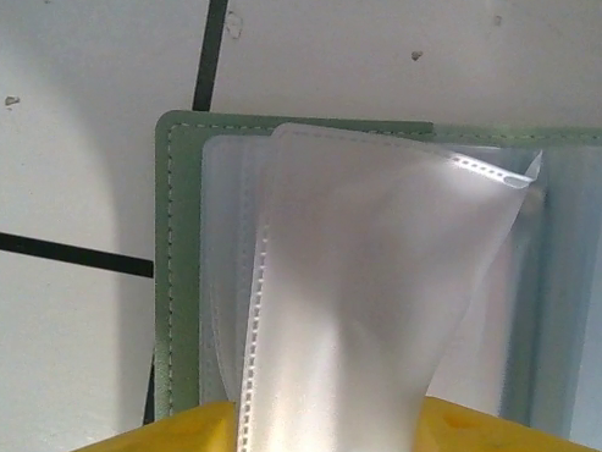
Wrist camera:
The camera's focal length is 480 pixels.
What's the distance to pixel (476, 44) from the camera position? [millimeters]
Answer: about 106 millimeters
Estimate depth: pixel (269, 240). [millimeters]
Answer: about 89 millimeters
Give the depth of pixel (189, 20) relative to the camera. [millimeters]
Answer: about 107 millimeters
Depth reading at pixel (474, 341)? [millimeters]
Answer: about 105 millimeters
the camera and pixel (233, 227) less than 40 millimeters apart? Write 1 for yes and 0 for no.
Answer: 0
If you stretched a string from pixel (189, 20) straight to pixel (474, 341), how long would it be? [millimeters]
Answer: about 94 millimeters
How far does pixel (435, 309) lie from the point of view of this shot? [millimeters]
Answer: about 95 millimeters
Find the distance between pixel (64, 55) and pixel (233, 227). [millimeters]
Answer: about 55 millimeters
